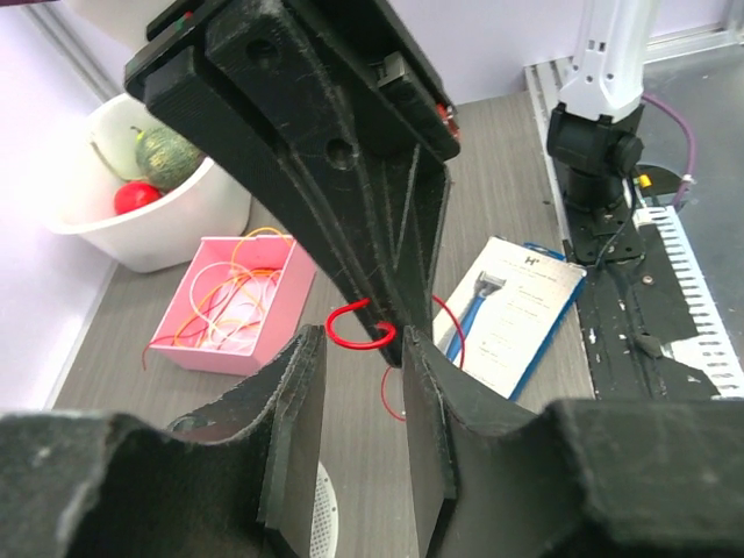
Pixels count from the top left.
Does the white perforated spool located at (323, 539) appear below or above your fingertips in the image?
below
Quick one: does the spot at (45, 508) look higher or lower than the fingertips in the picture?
lower
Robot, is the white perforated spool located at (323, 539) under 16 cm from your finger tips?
no
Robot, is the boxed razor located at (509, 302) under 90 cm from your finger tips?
yes
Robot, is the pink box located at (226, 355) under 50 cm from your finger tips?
yes
